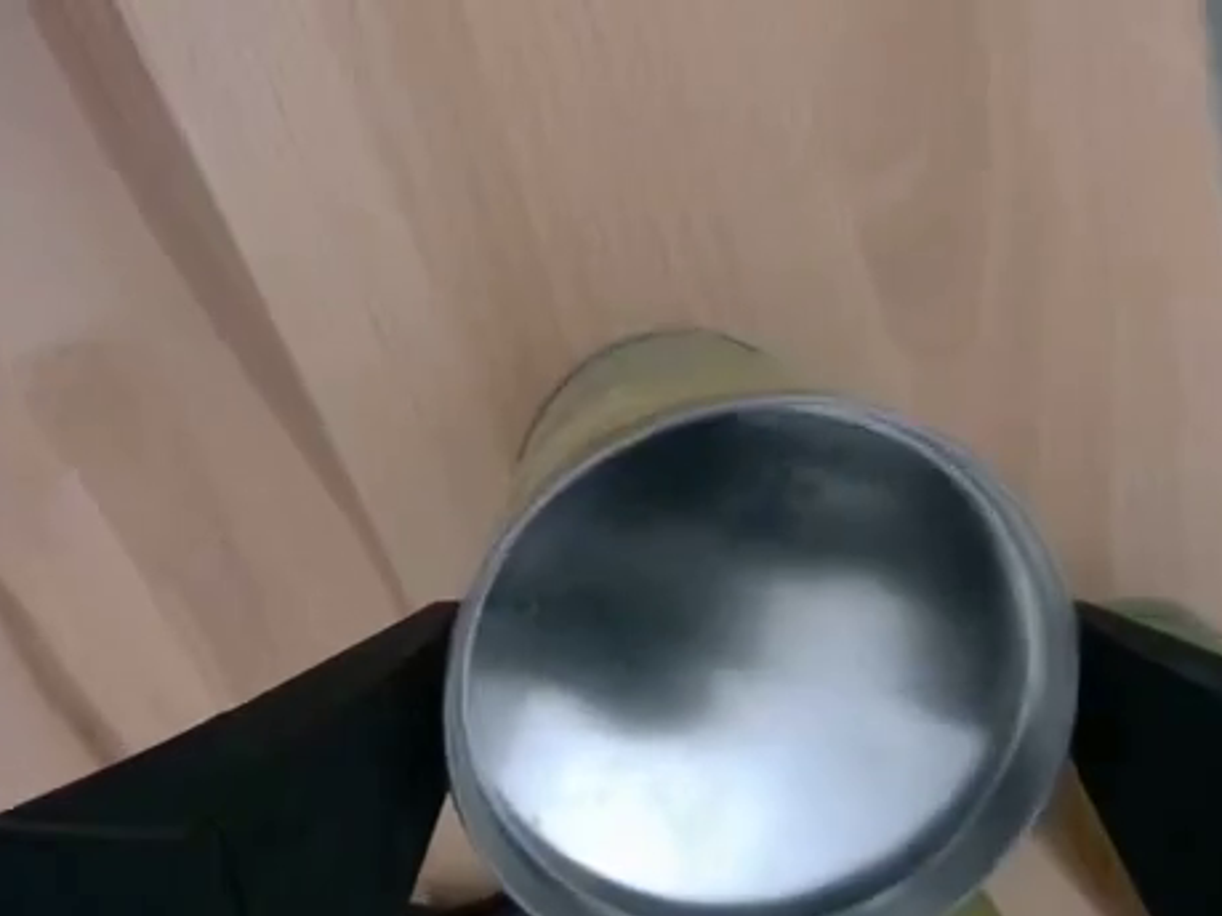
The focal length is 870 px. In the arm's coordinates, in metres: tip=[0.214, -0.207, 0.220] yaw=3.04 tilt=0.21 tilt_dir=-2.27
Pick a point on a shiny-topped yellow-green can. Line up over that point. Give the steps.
Shiny-topped yellow-green can: at (762, 677)
Where the gripper would land: (773, 631)
Error right in the image ≈ -0.004 m
Error up in the image ≈ 0.000 m
Image right, in the arm's axes = (cos(yaw), sin(yaw)) = (cos(3.04), sin(3.04)) = (-0.995, 0.101)
Image up, in the arm's axes = (-sin(yaw), cos(yaw)) = (-0.101, -0.995)
Move = error right · image right + error up · image up = -0.004 · (-0.995, 0.101) + 0.000 · (-0.101, -0.995) = (0.004, 0.000) m
New position = tip + move = (0.214, -0.207) + (0.004, 0.000) = (0.218, -0.207) m
Length of the move = √(0.004² + 0.000²) = 0.004 m
Lined up to begin with (within 0.02 m)? 0.004 < 0.02, so yes
